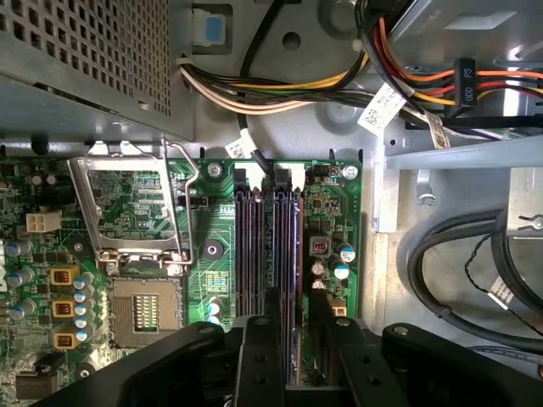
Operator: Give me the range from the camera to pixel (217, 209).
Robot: 18.2 cm.
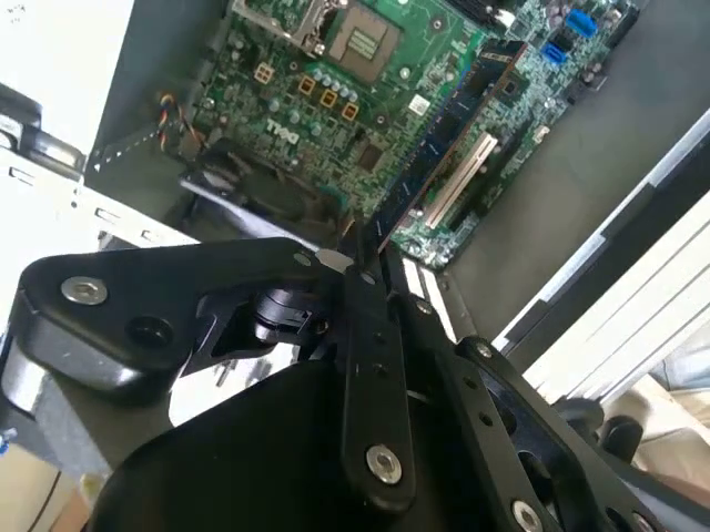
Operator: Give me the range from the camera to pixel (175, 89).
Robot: 29.1 cm.
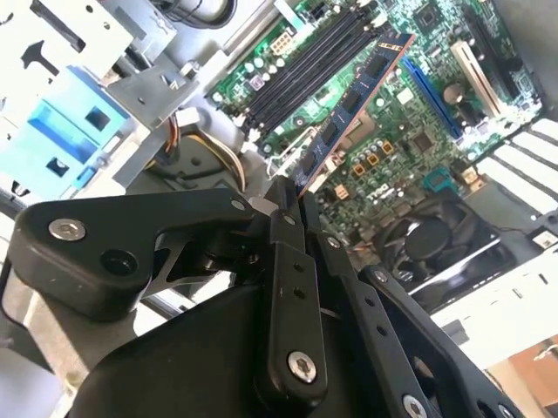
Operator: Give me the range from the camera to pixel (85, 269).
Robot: 6.4 cm.
